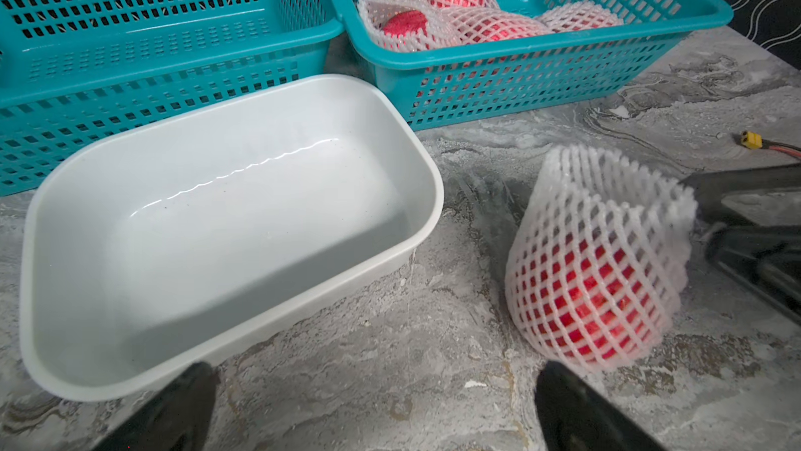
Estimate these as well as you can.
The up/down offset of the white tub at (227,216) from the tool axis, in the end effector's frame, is 5 centimetres down.
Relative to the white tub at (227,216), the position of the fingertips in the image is lower.
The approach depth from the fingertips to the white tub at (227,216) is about 17 centimetres.
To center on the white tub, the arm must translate left.
